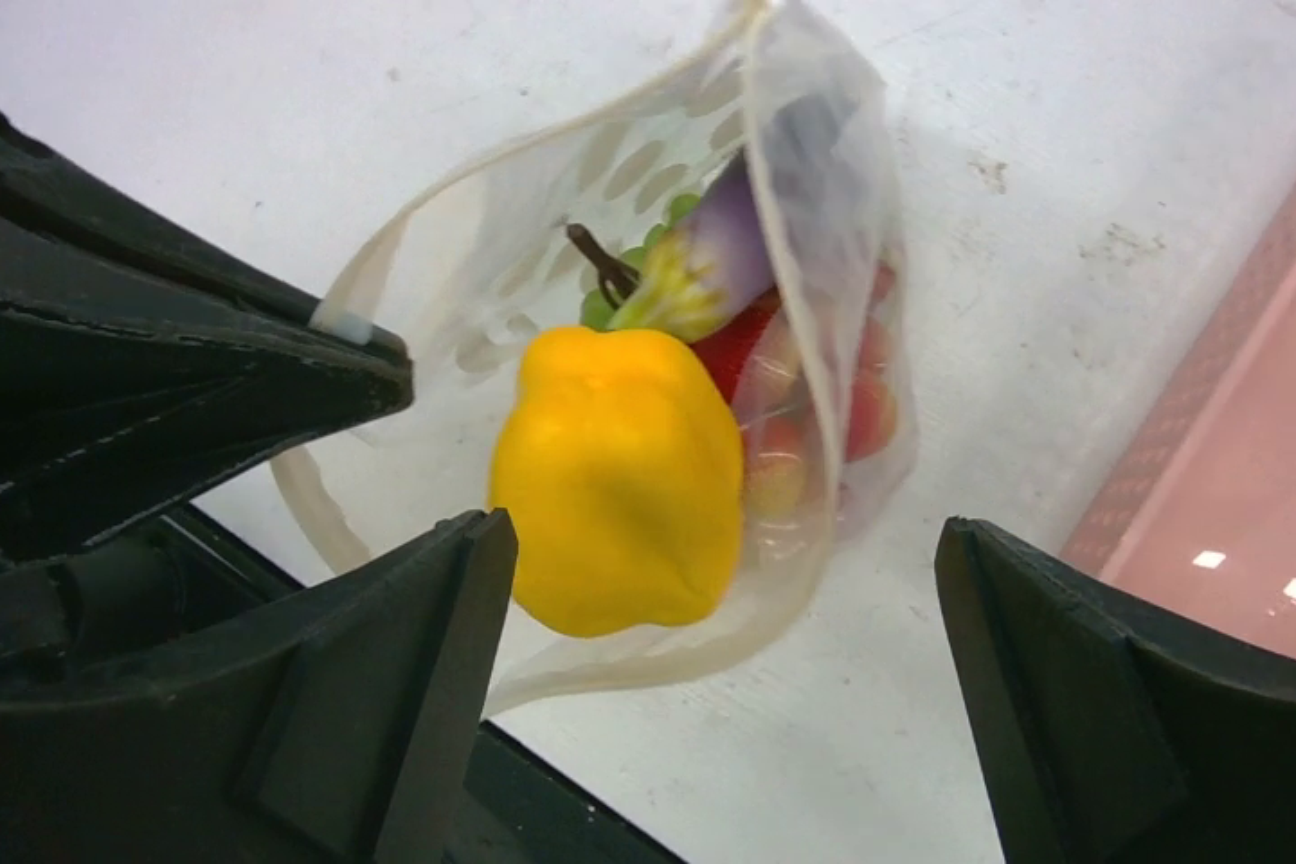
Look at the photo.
Q: If each half of the frame held a separate inventory, which half's inventory, left or right, would be missing the pink slatted basket at [1291, 517]? Answer in JSON.
A: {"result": "left"}
Q: Viewed in portrait after a clockwise quarter-turn, does the pink slatted basket at [1291, 517] lie toward the top or bottom? Answer in JSON.
A: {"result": "bottom"}
